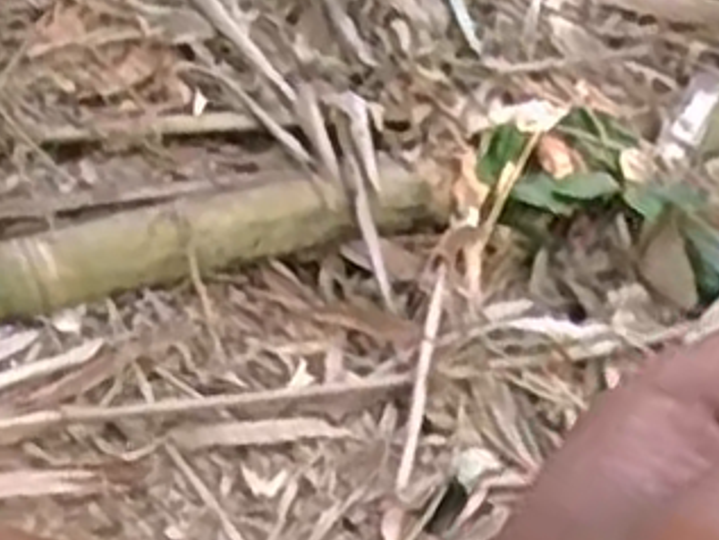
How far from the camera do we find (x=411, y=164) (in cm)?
122.2

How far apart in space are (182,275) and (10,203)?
0.498 feet

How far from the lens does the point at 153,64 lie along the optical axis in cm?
119.7

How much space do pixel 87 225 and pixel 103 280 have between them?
0.151 feet

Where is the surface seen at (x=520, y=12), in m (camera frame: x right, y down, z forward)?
(0.150, -0.245, 1.350)

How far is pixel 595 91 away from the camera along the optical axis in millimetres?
1317

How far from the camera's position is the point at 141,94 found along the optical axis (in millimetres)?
1176

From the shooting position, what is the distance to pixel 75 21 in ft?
3.912

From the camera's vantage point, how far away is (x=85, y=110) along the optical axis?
1.150 meters

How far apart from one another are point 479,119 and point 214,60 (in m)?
0.239

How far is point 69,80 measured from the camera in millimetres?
1149

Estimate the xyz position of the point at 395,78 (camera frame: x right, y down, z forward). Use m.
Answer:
(0.031, -0.173, 1.262)

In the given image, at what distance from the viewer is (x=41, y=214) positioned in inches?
43.20

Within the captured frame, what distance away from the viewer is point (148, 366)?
1.090 m

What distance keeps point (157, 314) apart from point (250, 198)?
0.135m

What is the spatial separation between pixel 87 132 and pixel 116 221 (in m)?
0.088

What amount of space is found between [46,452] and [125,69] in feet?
1.163

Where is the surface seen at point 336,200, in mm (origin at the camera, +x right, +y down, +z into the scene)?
(-21, -59, 1185)
